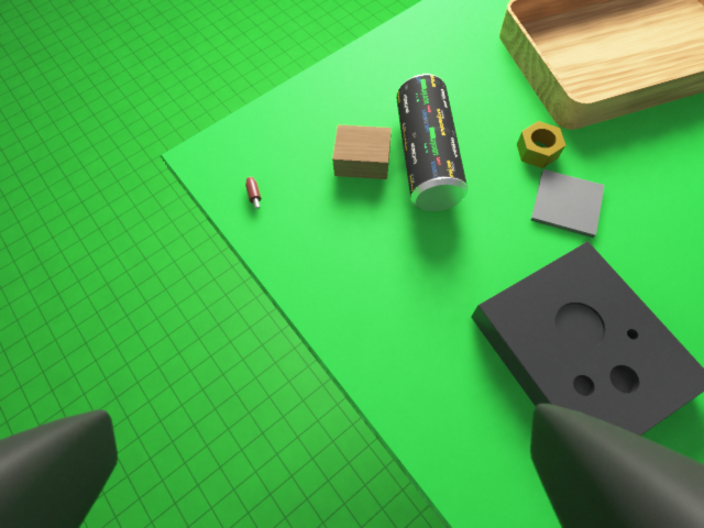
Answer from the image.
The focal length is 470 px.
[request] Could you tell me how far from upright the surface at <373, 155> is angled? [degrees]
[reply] 89 degrees
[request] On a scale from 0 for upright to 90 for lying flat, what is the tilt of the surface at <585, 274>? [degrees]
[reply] 90 degrees
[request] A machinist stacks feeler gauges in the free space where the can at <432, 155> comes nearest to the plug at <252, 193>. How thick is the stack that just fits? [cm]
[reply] 14.6cm
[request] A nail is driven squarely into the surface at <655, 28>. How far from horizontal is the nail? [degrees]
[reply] 90 degrees
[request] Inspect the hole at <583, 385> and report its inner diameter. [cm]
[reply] 1.6cm
